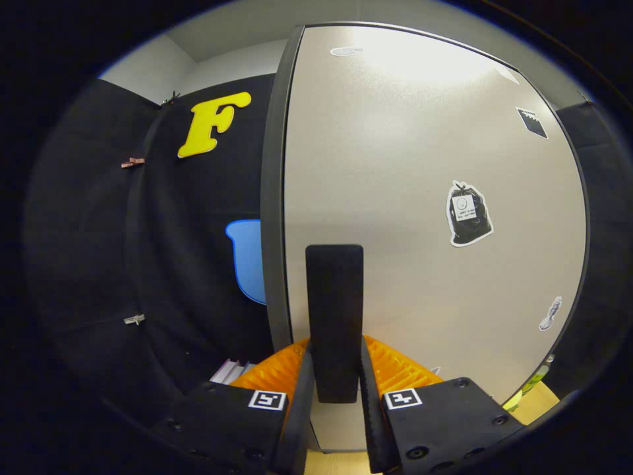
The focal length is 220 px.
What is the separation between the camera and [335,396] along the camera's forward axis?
4.16 inches

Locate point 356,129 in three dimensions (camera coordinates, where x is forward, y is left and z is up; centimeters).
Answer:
(13.7, -2.7, 9.0)

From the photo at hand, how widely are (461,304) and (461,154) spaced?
13.6 centimetres

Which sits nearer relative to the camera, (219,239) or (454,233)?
(454,233)

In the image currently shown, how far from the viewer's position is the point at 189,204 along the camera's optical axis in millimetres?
656

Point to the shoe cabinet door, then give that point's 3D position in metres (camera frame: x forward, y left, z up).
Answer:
(424, 164), at (0.131, -0.075, 0.060)

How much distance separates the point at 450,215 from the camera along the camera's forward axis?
13.1 cm

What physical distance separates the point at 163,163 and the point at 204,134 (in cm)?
21.2

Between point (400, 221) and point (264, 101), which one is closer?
point (400, 221)

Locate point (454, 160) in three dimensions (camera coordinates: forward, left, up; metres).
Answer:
(0.127, -0.100, 0.067)

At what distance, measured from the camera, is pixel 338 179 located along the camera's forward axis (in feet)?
0.462

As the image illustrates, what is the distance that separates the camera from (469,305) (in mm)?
134

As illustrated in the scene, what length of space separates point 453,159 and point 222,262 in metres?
0.700

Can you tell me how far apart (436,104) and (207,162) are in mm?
721

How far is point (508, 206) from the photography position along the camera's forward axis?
0.399 ft

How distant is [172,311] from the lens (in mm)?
669

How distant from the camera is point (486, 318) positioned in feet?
0.435

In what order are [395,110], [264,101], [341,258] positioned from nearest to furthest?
[341,258] < [395,110] < [264,101]
